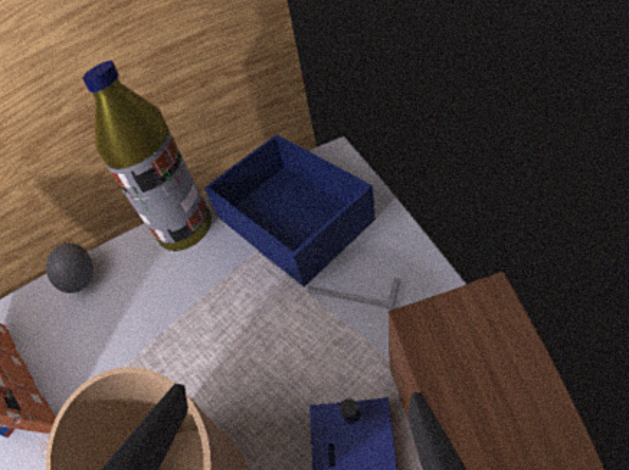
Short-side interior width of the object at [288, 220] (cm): 9.5cm
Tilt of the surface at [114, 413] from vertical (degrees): 7°
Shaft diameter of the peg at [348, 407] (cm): 1.3cm
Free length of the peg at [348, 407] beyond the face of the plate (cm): 2.6cm
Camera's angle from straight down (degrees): 39°
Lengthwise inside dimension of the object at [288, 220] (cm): 13.2cm
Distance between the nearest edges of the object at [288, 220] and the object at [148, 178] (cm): 0.9cm
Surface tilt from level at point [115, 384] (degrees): 84°
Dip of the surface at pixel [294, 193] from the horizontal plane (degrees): 0°
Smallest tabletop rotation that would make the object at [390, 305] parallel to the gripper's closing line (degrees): 16°
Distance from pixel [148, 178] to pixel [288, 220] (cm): 15.0cm
